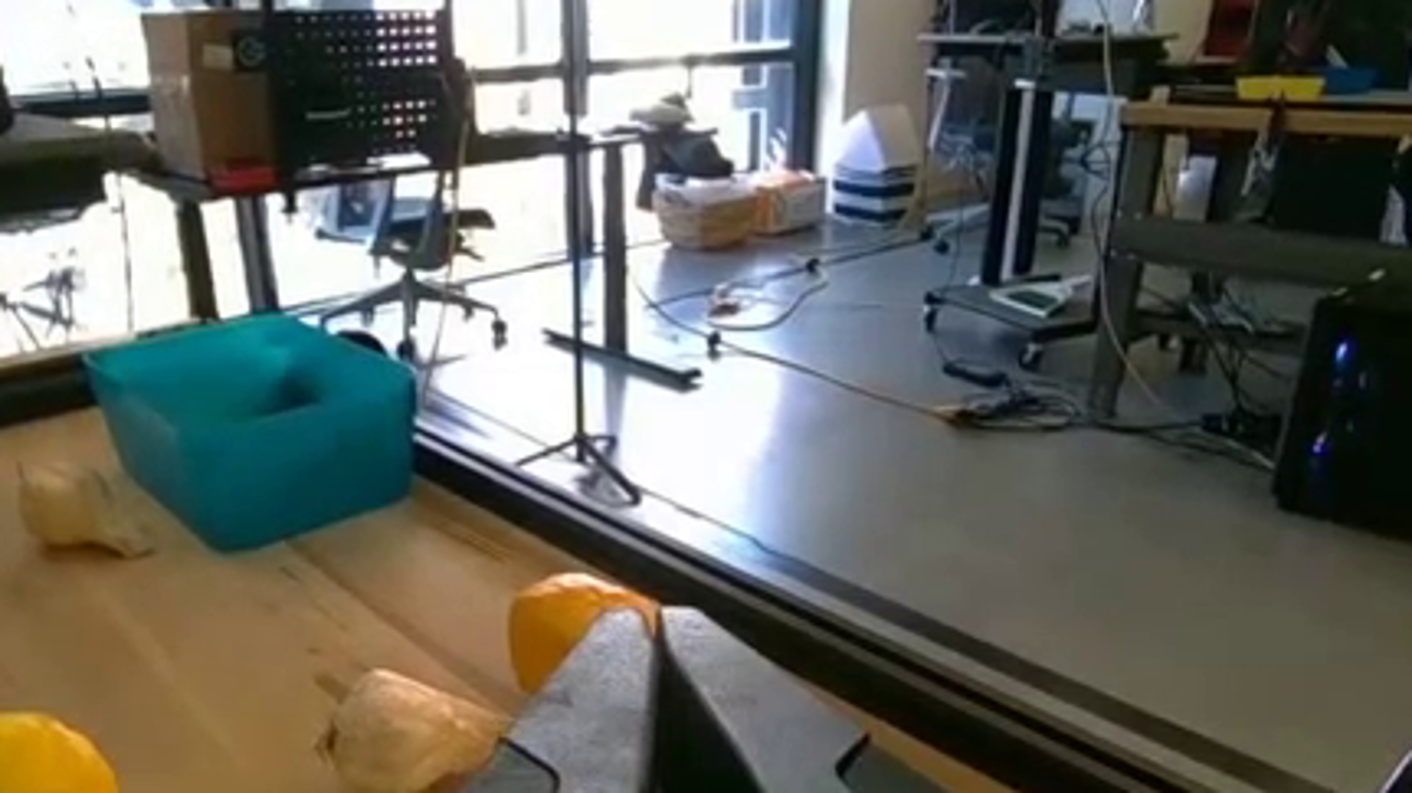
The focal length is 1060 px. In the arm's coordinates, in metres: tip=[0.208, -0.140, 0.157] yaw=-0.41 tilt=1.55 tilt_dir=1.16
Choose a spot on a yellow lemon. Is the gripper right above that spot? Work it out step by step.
Yellow lemon: at (18, 781)
Spot straight below the gripper: below the picture
Error right in the picture ≈ -0.170 m
Error up in the picture ≈ 0.152 m
Picture right, in the arm's axes = (cos(yaw), sin(yaw)) = (cos(-0.41), sin(-0.41)) = (0.917, -0.399)
Picture up, in the arm's axes = (-sin(yaw), cos(yaw)) = (0.399, 0.917)
Move = error right × picture right + error up × picture up = -0.170 × (0.917, -0.399) + 0.152 × (0.399, 0.917) = (-0.095, 0.207) m
New position = tip + move = (0.208, -0.140) + (-0.095, 0.207) = (0.113, 0.067) m
Length of the move = √((-0.095)² + 0.207²) = 0.228 m
Lined up (within 0.02 m)? 0.228 ≥ 0.02, so no
